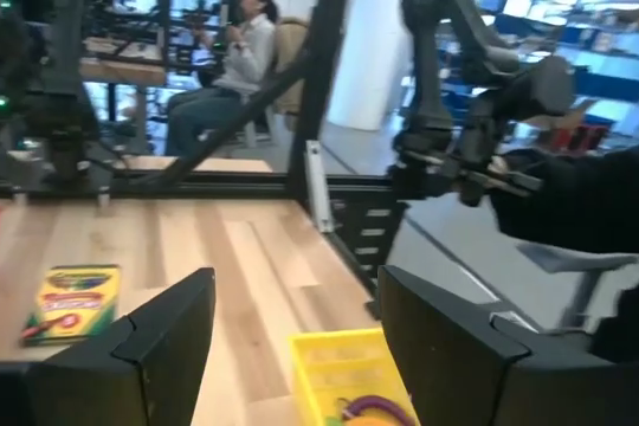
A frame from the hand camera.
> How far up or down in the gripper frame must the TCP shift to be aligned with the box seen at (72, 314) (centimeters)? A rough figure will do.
Down by 15 cm.
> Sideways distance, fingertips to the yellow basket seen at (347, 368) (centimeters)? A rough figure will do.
Right by 6 cm.
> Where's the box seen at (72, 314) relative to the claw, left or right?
Left.
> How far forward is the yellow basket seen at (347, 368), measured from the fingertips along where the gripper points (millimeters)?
163 mm.
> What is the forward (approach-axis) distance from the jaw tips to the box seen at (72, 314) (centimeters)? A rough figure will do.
20 cm.
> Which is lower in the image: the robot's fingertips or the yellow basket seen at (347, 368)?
The yellow basket seen at (347, 368).
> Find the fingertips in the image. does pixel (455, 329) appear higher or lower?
Lower.
